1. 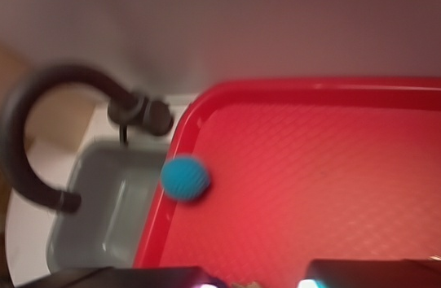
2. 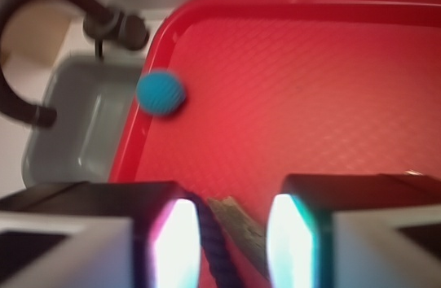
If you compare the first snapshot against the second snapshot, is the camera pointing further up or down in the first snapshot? up
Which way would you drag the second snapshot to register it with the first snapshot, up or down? down
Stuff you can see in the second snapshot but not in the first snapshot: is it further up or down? down
